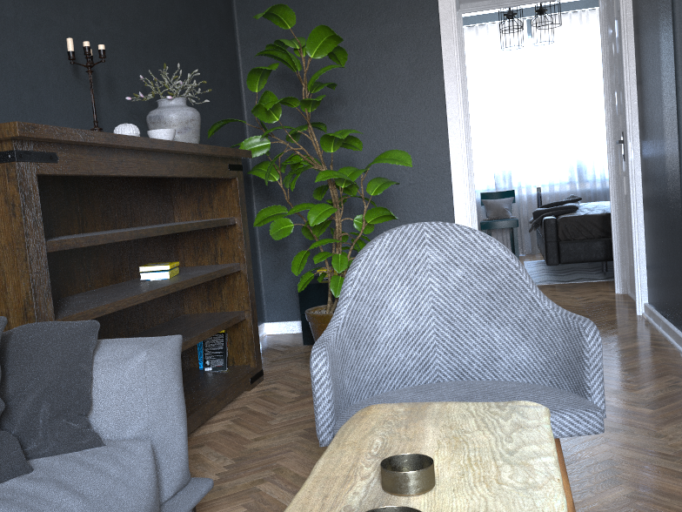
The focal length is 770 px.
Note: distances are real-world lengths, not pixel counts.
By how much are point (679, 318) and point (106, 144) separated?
2.91 meters

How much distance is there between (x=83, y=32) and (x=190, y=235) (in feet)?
3.65

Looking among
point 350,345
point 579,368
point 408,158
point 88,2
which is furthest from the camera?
point 408,158

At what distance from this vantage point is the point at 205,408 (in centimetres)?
319

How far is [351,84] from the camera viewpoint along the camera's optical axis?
16.7ft

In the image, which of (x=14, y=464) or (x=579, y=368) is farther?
(x=579, y=368)

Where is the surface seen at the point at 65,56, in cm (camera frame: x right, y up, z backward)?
(-112, 81, -313)

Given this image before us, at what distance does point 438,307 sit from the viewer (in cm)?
197

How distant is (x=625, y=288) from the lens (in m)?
5.70

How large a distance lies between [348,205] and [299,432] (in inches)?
94.6

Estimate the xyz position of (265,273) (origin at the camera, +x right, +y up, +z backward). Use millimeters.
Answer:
(-521, -124, -5325)

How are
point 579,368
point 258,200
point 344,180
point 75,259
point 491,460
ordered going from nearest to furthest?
point 491,460 < point 579,368 < point 75,259 < point 344,180 < point 258,200

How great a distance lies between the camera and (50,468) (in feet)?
4.96

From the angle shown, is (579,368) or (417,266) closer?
(579,368)

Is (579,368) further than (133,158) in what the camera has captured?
No

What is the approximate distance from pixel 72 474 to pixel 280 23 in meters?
3.06

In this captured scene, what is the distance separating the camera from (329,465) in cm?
101

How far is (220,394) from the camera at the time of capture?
11.0 feet

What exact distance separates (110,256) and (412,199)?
2334 millimetres

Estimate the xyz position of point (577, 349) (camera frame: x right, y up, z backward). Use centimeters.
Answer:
(53, -21, -173)

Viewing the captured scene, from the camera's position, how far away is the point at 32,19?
2928mm

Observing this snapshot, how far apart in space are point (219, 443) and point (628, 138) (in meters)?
3.20

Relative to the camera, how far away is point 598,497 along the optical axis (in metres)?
2.15
